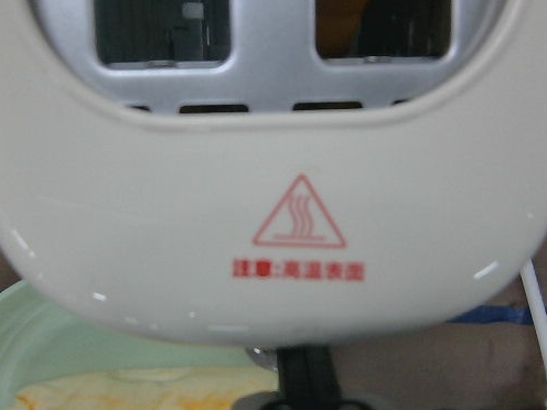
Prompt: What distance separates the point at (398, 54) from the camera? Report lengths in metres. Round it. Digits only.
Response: 0.11

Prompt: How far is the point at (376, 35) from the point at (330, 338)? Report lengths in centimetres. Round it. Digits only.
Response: 7

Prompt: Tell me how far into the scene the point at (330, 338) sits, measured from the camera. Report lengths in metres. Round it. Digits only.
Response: 0.11

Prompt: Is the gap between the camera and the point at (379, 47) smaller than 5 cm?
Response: nope

